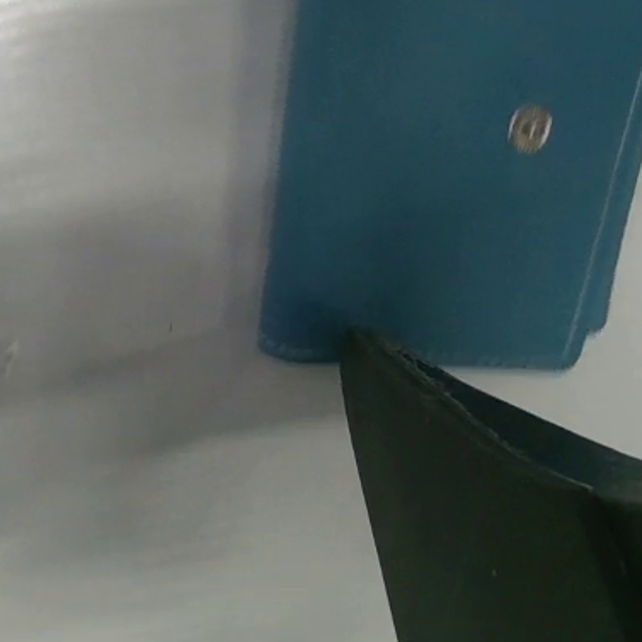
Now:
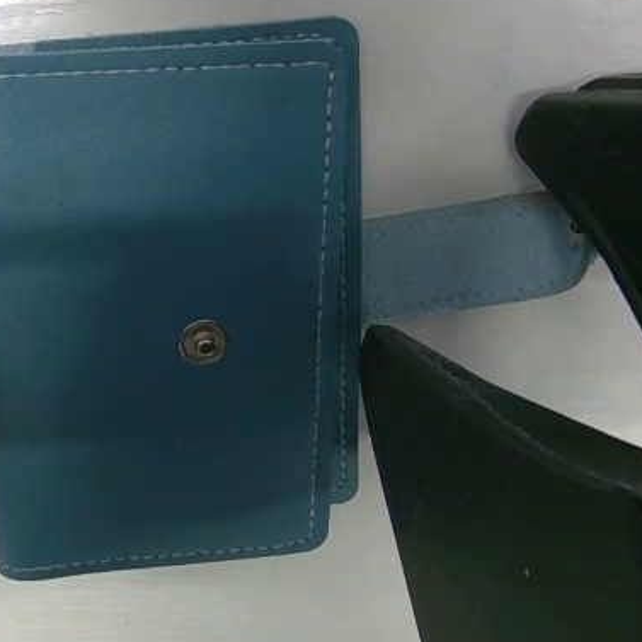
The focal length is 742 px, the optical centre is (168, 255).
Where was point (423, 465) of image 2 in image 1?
on the gripper
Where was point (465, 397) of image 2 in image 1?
on the gripper
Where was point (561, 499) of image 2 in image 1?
on the gripper
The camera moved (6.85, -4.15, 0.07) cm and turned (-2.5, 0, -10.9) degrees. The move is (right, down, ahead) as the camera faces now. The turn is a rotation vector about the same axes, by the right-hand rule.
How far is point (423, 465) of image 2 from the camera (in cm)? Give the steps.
Same point in image 1: it moves with the camera, so can't triangulate
Depth by eye ≈ 11.2 cm
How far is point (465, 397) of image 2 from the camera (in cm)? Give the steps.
Same point in image 1: it moves with the camera, so can't triangulate
Depth by eye ≈ 10.2 cm
